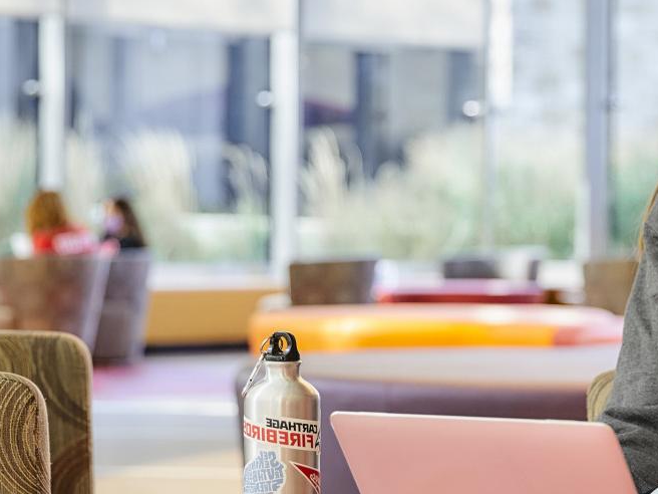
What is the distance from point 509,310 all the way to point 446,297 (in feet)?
7.19

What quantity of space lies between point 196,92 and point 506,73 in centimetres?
245

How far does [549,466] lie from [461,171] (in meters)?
11.1

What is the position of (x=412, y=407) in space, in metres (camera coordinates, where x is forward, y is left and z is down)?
(3.95, -0.21, 0.41)

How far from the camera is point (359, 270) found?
844 cm

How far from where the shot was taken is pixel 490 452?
1.33m

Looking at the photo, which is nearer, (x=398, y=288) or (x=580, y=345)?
(x=580, y=345)

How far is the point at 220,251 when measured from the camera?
11985mm

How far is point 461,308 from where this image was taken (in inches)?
254

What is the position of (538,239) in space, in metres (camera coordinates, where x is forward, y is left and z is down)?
(11.99, -1.64, -0.06)

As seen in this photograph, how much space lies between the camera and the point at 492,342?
571cm

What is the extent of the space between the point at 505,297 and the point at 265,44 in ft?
14.6

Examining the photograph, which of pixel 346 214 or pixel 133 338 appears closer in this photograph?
pixel 133 338

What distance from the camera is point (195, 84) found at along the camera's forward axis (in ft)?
39.2

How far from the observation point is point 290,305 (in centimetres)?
803

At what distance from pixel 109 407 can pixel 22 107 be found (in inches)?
161

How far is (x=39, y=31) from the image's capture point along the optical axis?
1140 centimetres

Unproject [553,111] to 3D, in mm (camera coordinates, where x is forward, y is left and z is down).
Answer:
(11869, -1741, -1051)

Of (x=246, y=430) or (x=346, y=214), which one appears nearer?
(x=246, y=430)

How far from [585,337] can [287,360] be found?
401 centimetres

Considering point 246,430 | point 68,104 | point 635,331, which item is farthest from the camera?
point 68,104

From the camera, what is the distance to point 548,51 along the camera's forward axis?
11.9m

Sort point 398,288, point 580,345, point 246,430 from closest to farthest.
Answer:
point 246,430
point 580,345
point 398,288
